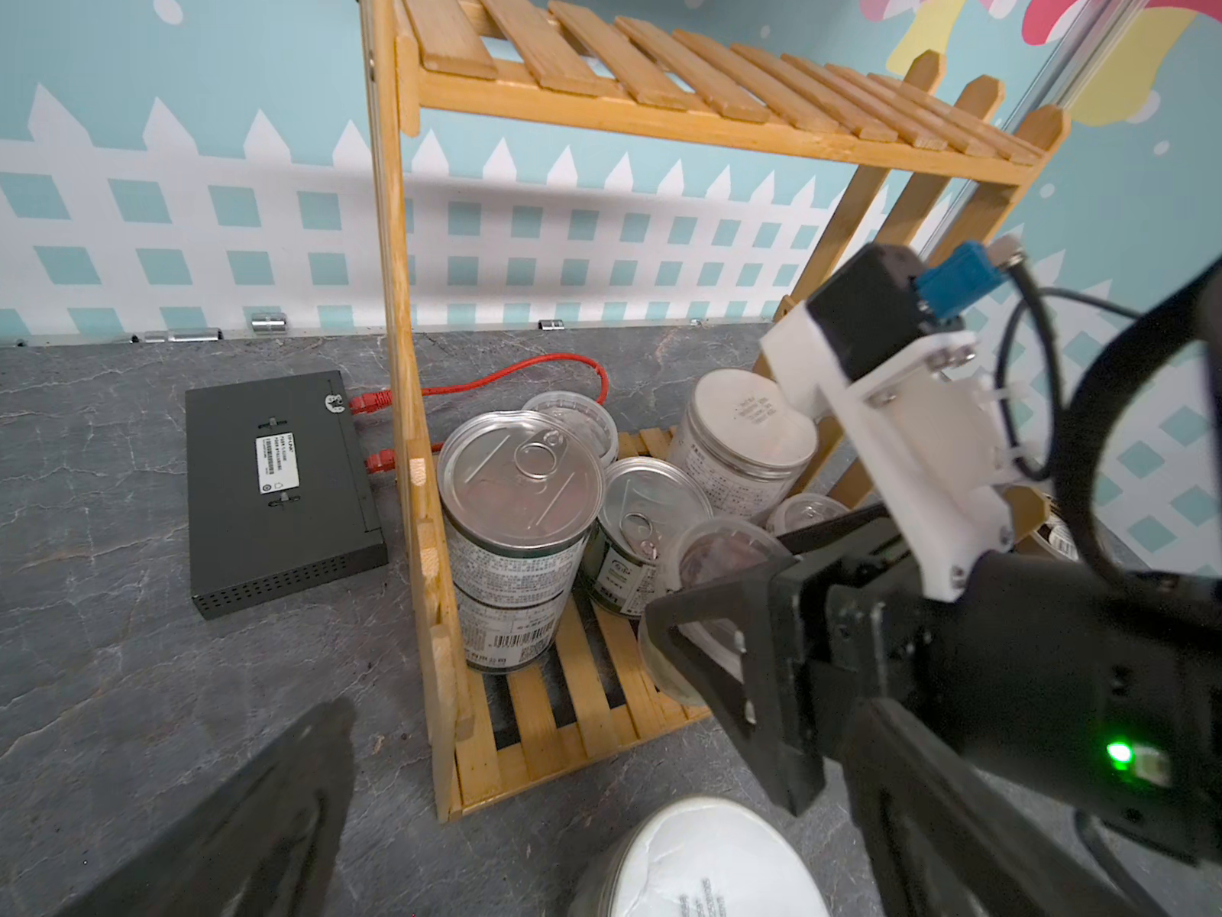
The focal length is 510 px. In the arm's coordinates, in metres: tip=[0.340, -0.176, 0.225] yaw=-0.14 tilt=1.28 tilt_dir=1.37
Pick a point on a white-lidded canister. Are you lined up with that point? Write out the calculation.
White-lidded canister: pixel (706, 861)
Spot straight below the gripper: (503, 902)
Gap right in the image: about 0.064 m
Gap up in the image: about 0.002 m
Image right, in the arm's axes = (cos(yaw), sin(yaw)) = (cos(-0.14), sin(-0.14)) = (0.990, -0.140)
Image up, in the arm's axes = (-sin(yaw), cos(yaw)) = (0.140, 0.990)
Move = gap right * image right + gap up * image up = 0.064 * (0.990, -0.140) + 0.002 * (0.140, 0.990) = (0.064, -0.007) m
Goal = tip + move = (0.340, -0.176) + (0.064, -0.007) = (0.404, -0.183) m
Distance to move = sqrt(0.064^2 + (-0.007)^2) = 0.064 m
Lined up (within 0.02 m)? 0.064 >= 0.02, so no
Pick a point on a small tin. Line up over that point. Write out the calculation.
Small tin: pixel (655, 501)
Spot straight below the gripper: (503, 902)
Gap right in the image: about 0.065 m
Gap up in the image: about 0.171 m
Image right, in the arm's axes = (cos(yaw), sin(yaw)) = (cos(-0.14), sin(-0.14)) = (0.990, -0.140)
Image up, in the arm's axes = (-sin(yaw), cos(yaw)) = (0.140, 0.990)
Move = gap right * image right + gap up * image up = 0.065 * (0.990, -0.140) + 0.171 * (0.140, 0.990) = (0.088, 0.160) m
Goal = tip + move = (0.340, -0.176) + (0.088, 0.160) = (0.428, -0.016) m
Distance to move = sqrt(0.088^2 + 0.160^2) = 0.183 m
Lined up before moving (within 0.02 m)? 0.183 >= 0.02, so no
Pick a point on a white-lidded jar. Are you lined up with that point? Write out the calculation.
White-lidded jar: pixel (741, 441)
Spot straight below the gripper: (503, 902)
Gap right in the image: about 0.108 m
Gap up in the image: about 0.189 m
Image right, in the arm's axes = (cos(yaw), sin(yaw)) = (cos(-0.14), sin(-0.14)) = (0.990, -0.140)
Image up, in the arm's axes = (-sin(yaw), cos(yaw)) = (0.140, 0.990)
Move = gap right * image right + gap up * image up = 0.108 * (0.990, -0.140) + 0.189 * (0.140, 0.990) = (0.133, 0.172) m
Goal = tip + move = (0.340, -0.176) + (0.133, 0.172) = (0.473, -0.004) m
Distance to move = sqrt(0.133^2 + 0.172^2) = 0.217 m
Lined up (within 0.02 m)? 0.217 >= 0.02, so no
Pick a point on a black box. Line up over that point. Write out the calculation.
Black box: pixel (283, 513)
Spot straight below the gripper: (503, 902)
Gap right in the image: about -0.159 m
Gap up in the image: about 0.164 m
Image right, in the arm's axes = (cos(yaw), sin(yaw)) = (cos(-0.14), sin(-0.14)) = (0.990, -0.140)
Image up, in the arm's axes = (-sin(yaw), cos(yaw)) = (0.140, 0.990)
Move = gap right * image right + gap up * image up = -0.159 * (0.990, -0.140) + 0.164 * (0.140, 0.990) = (-0.134, 0.185) m
Goal = tip + move = (0.340, -0.176) + (-0.134, 0.185) = (0.206, 0.009) m
Distance to move = sqrt((-0.134)^2 + 0.185^2) = 0.228 m
Lined up before moving (within 0.02 m)? 0.228 >= 0.02, so no
